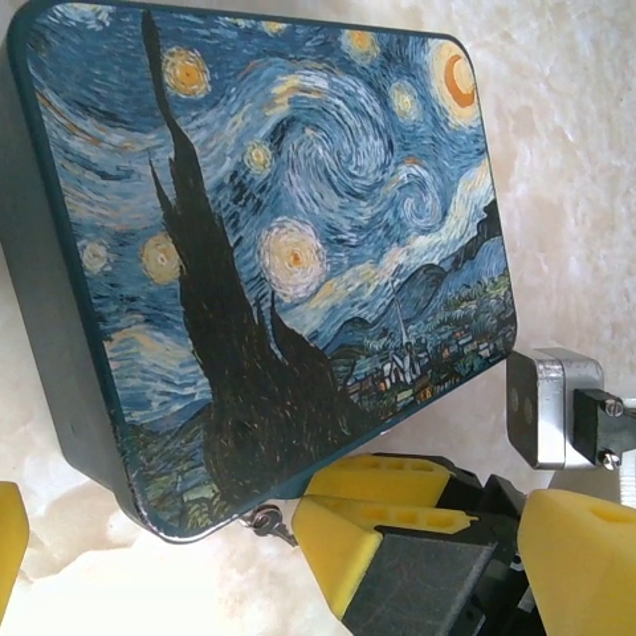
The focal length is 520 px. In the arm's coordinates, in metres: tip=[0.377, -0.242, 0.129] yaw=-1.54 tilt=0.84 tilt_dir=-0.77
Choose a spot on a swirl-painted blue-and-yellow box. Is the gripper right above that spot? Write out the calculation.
Swirl-painted blue-and-yellow box: pixel (244, 204)
Spot straight below the gripper: (174, 478)
Error right in the image ≈ 0.017 m
Error up in the image ≈ 0.069 m
Image right, in the arm's axes = (cos(yaw), sin(yaw)) = (cos(-1.54), sin(-1.54)) = (0.031, -1.000)
Image up, in the arm's axes = (-sin(yaw), cos(yaw)) = (1.000, 0.031)
Move = error right × image right + error up × image up = 0.017 × (0.031, -1.000) + 0.069 × (1.000, 0.031) = (0.070, -0.015) m
Goal = tip + move = (0.377, -0.242) + (0.070, -0.015) = (0.447, -0.257) m
Length of the move = √(0.070² + (-0.015)²) = 0.072 m
Lined up (within 0.02 m)? 0.072 ≥ 0.02, so no
